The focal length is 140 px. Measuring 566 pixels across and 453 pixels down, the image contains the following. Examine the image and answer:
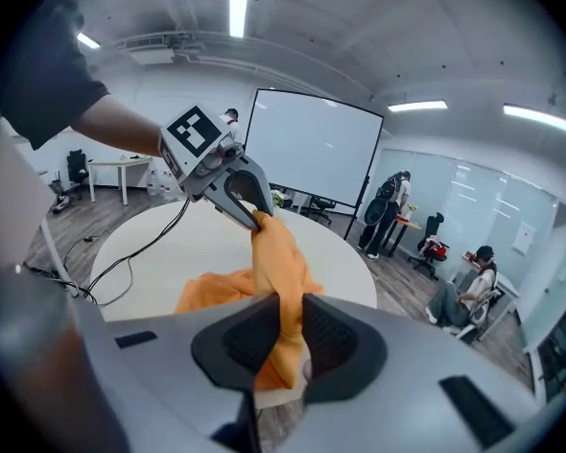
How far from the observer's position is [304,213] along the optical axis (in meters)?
3.493

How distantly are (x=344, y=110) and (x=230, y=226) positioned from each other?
1301mm

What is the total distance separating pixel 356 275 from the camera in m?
0.456

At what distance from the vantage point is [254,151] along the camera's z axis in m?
1.284

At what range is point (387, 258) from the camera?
2254 mm

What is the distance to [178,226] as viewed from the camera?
0.500m

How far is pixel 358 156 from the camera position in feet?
3.633

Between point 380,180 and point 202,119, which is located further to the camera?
point 380,180

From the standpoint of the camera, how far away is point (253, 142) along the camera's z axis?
125.4 centimetres

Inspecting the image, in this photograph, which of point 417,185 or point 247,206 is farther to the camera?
point 417,185

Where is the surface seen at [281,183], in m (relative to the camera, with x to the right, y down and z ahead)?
(-0.016, -0.408, 1.350)

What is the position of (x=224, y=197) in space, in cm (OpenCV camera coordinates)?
(-8.5, -4.2, 20.0)

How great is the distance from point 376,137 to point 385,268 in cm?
190.8

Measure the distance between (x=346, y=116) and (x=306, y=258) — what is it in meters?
1.261

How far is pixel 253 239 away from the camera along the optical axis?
0.217m

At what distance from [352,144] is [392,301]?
1730 mm

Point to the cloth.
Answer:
(278, 269)

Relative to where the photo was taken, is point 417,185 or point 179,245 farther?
point 417,185
